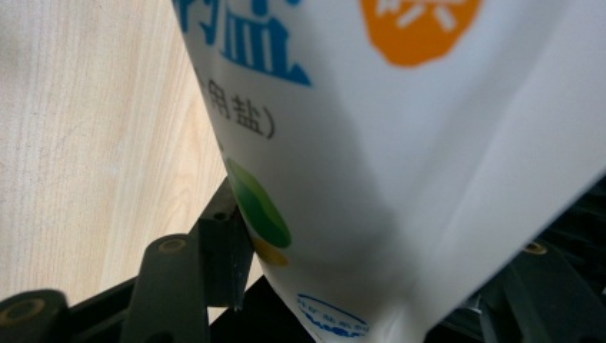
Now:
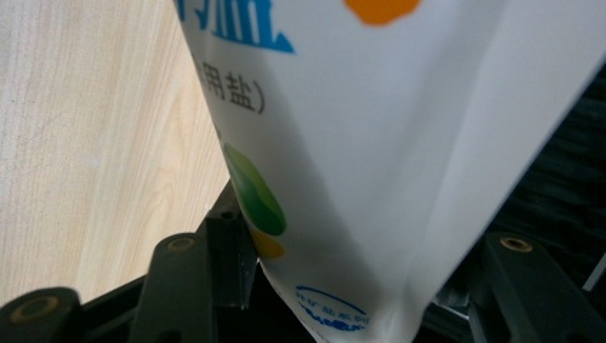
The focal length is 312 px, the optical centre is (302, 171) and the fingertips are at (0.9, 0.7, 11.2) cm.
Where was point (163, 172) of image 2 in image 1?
[180, 177]
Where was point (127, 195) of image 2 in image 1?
[146, 201]
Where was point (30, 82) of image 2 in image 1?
[51, 93]
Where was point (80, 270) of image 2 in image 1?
[103, 278]
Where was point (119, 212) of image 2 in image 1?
[139, 219]
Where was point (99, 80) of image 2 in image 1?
[116, 89]
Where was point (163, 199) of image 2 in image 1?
[181, 204]
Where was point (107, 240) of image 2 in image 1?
[128, 247]
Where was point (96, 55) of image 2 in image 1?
[113, 63]
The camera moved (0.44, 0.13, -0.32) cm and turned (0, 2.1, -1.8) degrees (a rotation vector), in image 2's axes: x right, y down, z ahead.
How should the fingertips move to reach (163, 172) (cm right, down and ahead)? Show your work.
In image 1: (180, 177)
Lens distortion: small
Corrected for the turn = (180, 177) rotated by (0, -2.1, 1.8) degrees = (166, 173)
Shift in x = 166 − 163 = 3 px, too small to triangulate
Depth by eye ≈ 24.5 cm
Right of the camera = (x − centre x) × depth / focal length = (163 − 302) × 24.5 / 312 = -10.9 cm
Down from the camera = (y − centre y) × depth / focal length = (172 − 171) × 24.5 / 312 = 0.1 cm
Offset = (right, down, depth) − fingertips = (-10.9, 0.1, 24.5) − (0.9, 0.7, 11.2) = (-11.8, -0.6, 13.3) cm
Is that point where the fingertips would close? no
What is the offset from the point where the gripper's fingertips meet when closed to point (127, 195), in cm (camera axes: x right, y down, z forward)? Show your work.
In image 1: (146, 201)
Lens distortion: small
Corrected for the turn = (146, 201) rotated by (0, -2.1, 1.8) degrees = (131, 196)
Shift in x = 131 − 127 = 4 px, too small to triangulate
Depth by eye ≈ 21.9 cm
Right of the camera = (x − centre x) × depth / focal length = (127 − 302) × 21.9 / 312 = -12.3 cm
Down from the camera = (y − centre y) × depth / focal length = (195 − 171) × 21.9 / 312 = 1.7 cm
Offset = (right, down, depth) − fingertips = (-12.3, 1.7, 21.9) − (0.9, 0.7, 11.2) = (-13.2, 1.0, 10.7) cm
Is that point where the fingertips would close? no
